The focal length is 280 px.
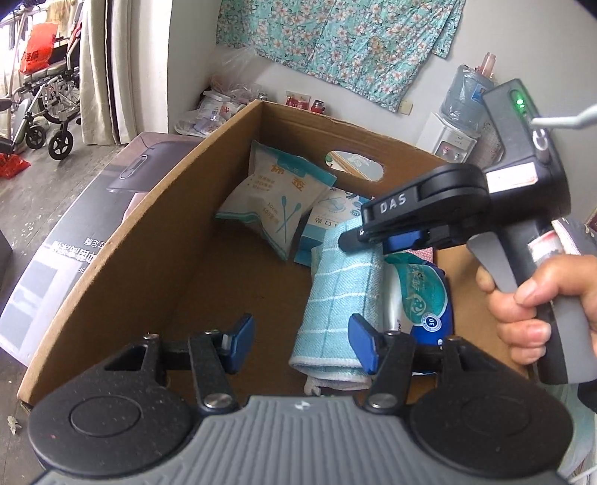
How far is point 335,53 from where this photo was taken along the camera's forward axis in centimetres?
129.4

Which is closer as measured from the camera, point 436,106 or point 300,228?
point 300,228

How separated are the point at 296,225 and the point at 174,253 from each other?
13.4cm

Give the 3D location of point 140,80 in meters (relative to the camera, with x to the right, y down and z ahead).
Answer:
(-0.770, -0.835, 0.976)

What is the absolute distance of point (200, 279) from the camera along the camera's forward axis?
25.6 cm

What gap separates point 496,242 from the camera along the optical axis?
0.154 meters

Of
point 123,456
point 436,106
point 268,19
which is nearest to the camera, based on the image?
point 123,456

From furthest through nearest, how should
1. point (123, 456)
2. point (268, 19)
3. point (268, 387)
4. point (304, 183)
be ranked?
point (268, 19) > point (304, 183) > point (268, 387) > point (123, 456)

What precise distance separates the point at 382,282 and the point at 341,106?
165.3 centimetres

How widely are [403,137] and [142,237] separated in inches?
73.13

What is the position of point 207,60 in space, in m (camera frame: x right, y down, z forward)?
(-0.545, -1.132, 1.271)

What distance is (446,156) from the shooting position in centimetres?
146.4

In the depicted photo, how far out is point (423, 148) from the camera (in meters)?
1.562

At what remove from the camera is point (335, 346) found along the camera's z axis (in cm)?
19.4

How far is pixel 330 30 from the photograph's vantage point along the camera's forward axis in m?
1.185

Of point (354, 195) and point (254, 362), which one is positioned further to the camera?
point (354, 195)

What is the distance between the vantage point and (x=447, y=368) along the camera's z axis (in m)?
0.071

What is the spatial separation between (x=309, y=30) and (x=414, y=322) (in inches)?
64.52

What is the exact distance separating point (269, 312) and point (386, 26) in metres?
1.673

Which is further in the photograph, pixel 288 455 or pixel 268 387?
pixel 268 387

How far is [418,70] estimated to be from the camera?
1.280 m

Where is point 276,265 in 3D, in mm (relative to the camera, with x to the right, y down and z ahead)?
(-25, 11, 282)

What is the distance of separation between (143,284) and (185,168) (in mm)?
91
